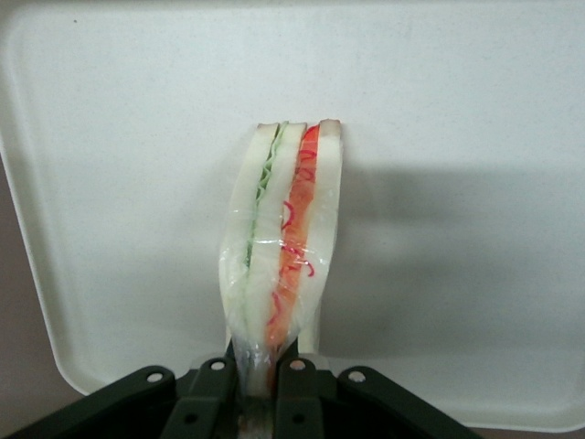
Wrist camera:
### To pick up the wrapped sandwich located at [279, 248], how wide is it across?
about 0.044 m

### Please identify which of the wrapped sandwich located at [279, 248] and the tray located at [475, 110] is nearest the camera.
the wrapped sandwich

